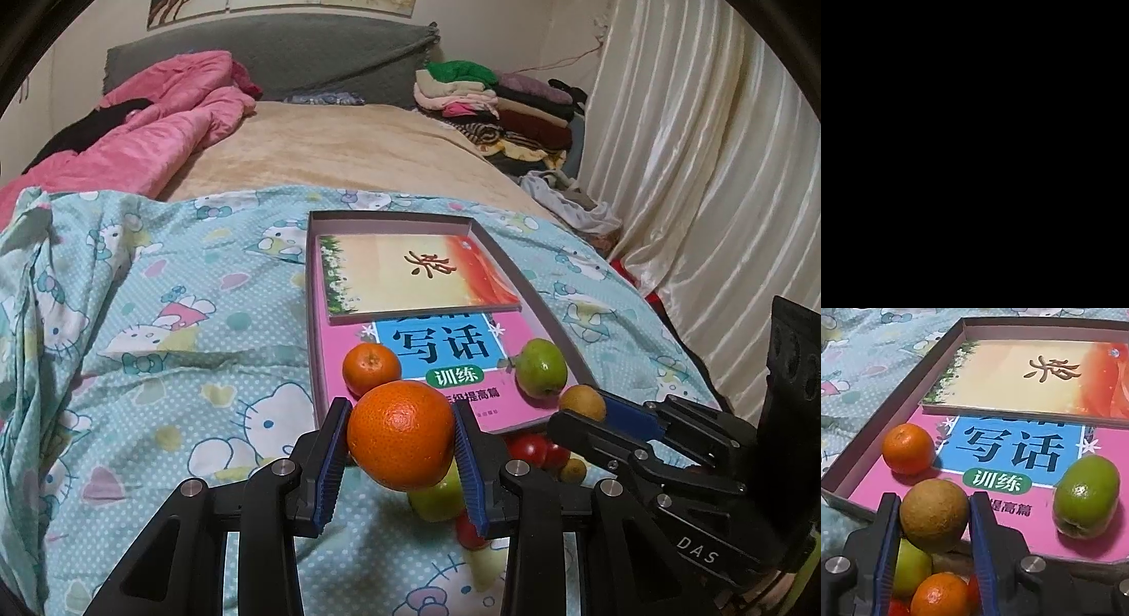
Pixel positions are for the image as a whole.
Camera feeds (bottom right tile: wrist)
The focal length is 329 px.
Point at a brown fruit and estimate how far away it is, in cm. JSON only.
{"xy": [934, 514], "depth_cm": 10.5}
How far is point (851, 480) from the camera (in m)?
0.256
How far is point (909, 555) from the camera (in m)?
0.179
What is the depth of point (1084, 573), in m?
0.146
